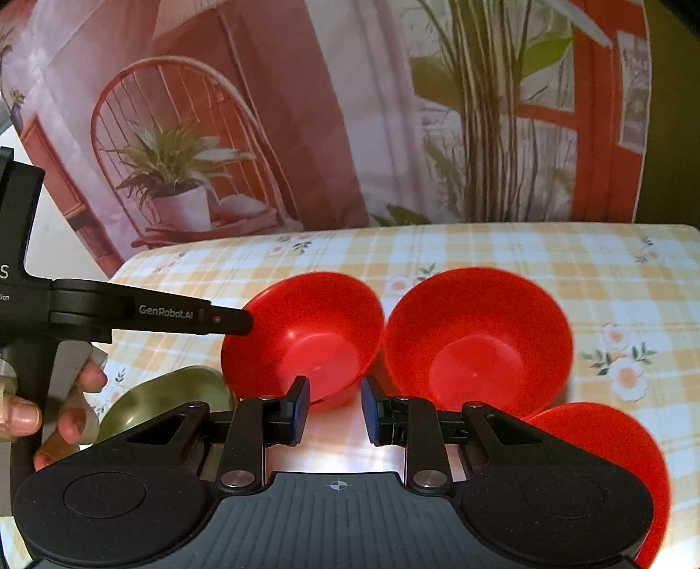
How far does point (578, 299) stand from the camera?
0.738 feet

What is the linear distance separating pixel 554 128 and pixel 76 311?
43.9cm

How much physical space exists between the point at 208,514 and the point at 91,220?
89.0 cm

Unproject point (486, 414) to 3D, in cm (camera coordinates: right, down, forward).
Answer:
(4.2, 3.0, 8.1)

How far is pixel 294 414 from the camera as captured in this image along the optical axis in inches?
3.78

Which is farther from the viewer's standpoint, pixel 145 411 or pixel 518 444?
pixel 145 411

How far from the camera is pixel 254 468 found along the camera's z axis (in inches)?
2.34

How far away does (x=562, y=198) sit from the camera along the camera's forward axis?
31.8 centimetres

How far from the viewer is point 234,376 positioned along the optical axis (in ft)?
0.696

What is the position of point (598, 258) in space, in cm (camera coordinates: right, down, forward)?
(26.4, -4.8, 24.7)

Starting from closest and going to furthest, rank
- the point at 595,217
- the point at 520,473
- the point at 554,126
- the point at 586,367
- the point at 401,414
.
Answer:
the point at 520,473 → the point at 401,414 → the point at 586,367 → the point at 554,126 → the point at 595,217

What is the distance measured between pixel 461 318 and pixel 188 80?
455 mm

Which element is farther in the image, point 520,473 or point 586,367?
point 586,367

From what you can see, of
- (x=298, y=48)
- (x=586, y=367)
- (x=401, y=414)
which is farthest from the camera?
(x=298, y=48)

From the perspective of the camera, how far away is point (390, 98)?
0.319m

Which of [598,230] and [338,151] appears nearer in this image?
[598,230]

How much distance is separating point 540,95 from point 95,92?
677 millimetres

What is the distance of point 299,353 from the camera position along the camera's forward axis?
265 millimetres

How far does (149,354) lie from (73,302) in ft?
0.830

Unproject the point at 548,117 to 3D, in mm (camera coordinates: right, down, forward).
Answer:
(238, -211, 261)

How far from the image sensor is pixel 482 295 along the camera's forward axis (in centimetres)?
21.5

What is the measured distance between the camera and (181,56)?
31.1cm

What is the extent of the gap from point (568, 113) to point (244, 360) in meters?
0.416
